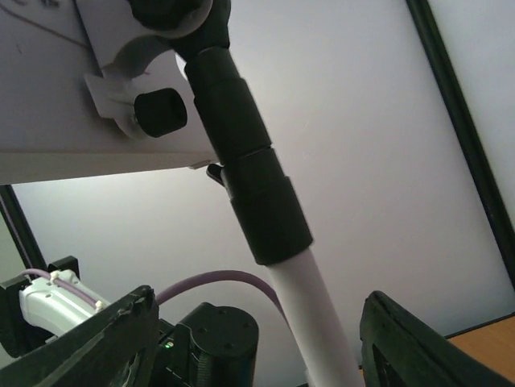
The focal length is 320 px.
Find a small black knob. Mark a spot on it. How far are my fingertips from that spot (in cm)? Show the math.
Where the fingertips would meet: pixel (262, 299), depth: about 9.6 cm
Small black knob: pixel (159, 110), depth: about 11.5 cm
Ahead = object depth - fingertip depth = 11.5 - 9.6 = 1.9 cm
Right of the fingertips: about -3.7 cm
Down from the fingertips: about -6.2 cm
Total distance = sqrt(ahead^2 + right^2 + down^2) = sqrt(1.9^2 + (-3.7)^2 + (-6.2)^2) = 7.5 cm
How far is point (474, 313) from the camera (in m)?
0.708
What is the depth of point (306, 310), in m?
0.112
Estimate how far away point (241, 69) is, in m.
0.703
